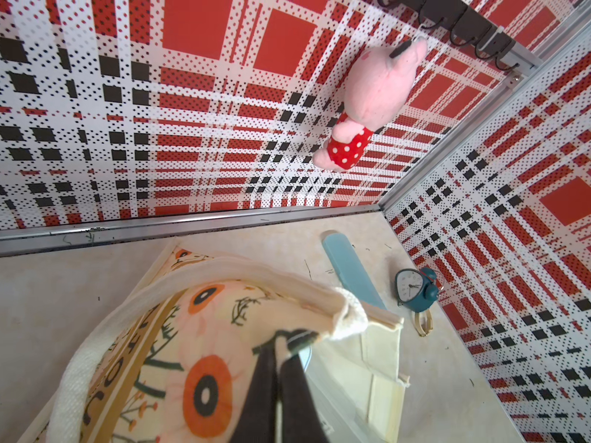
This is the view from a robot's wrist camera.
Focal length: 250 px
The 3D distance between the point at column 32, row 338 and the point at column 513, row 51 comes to 874 mm.
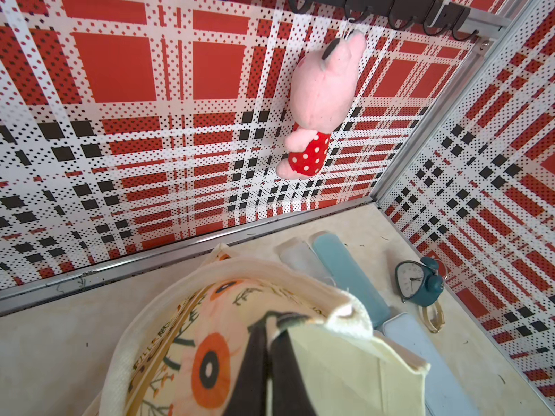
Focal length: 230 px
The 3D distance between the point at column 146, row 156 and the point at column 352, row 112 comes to 405 mm.
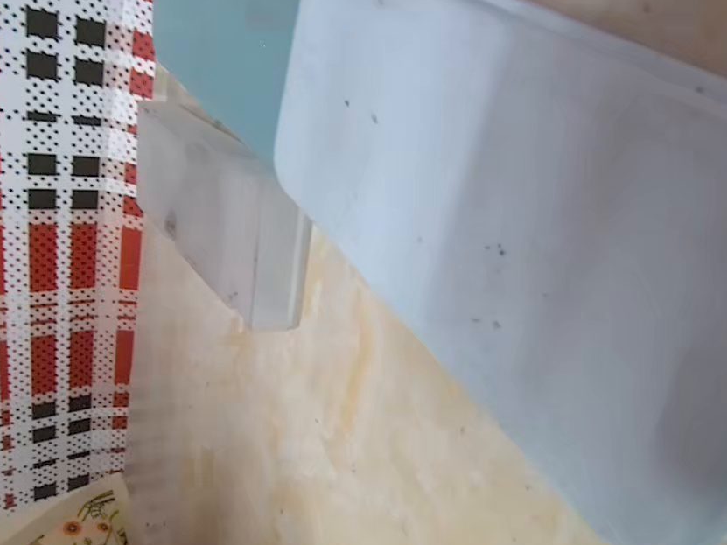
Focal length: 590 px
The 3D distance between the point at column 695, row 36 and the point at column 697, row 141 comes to 43 mm.
